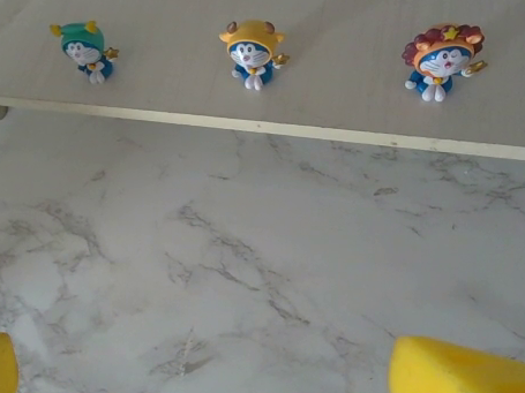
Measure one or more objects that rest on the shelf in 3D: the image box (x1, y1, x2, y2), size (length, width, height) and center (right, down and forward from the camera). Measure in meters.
- figurine with yellow hat: [402, 24, 487, 103], [0.039, 0.018, 0.048], [0.098, -0.072, 0.261] m
- figurine with yellow hat: [219, 20, 290, 91], [0.037, 0.022, 0.042], [-0.004, -0.086, 0.284] m
- figurine with green hat: [51, 21, 119, 84], [0.031, 0.022, 0.044], [-0.120, -0.103, 0.305] m

